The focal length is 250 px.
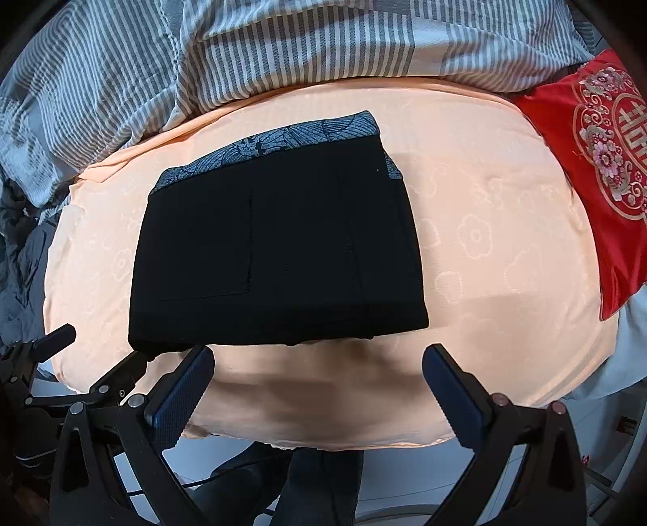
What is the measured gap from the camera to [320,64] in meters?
0.27

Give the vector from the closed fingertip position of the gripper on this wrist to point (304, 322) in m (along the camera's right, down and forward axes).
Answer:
(-0.012, -0.004, 0.038)

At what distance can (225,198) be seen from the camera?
0.673ft

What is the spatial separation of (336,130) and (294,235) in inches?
3.85

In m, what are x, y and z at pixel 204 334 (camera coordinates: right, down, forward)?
(-0.092, 0.048, 0.178)

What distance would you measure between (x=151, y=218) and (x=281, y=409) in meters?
0.24

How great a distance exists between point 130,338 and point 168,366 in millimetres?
60

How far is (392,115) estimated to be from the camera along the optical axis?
28.3cm

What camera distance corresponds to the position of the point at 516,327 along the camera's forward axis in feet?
0.62

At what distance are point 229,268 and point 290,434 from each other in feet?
0.53

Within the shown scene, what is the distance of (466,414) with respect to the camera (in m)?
0.07

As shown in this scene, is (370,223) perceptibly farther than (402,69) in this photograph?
No

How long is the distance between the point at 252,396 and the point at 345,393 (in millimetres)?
88

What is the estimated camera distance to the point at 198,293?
0.19 m

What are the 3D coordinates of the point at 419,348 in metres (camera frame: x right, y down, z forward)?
(0.089, 0.066, 0.204)

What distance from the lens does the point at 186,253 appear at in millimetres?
200

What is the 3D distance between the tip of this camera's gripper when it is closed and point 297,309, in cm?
4.6

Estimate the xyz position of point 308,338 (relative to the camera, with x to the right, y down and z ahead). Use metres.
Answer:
(-0.008, 0.044, 0.167)

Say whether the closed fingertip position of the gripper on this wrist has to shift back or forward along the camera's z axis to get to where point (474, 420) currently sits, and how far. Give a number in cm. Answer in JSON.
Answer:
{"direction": "back", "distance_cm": 6.8}

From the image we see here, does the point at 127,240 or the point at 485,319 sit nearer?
the point at 485,319

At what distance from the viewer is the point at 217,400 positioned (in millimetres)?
212

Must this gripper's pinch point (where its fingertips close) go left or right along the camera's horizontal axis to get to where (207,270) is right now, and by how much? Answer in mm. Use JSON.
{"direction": "left", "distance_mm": 94}

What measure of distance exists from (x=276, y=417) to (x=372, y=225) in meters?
0.19

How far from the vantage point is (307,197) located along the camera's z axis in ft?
0.62
